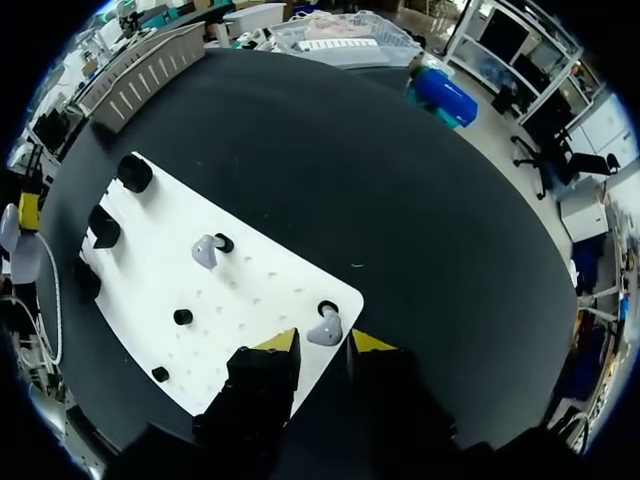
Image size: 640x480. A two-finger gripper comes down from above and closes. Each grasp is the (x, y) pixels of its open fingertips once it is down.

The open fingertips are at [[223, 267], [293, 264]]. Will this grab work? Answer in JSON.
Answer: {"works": false, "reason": "finger_hits_object"}

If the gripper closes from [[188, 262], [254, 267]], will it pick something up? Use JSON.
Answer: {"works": true}

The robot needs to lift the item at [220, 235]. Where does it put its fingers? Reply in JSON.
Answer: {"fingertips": [[213, 283], [222, 223]]}

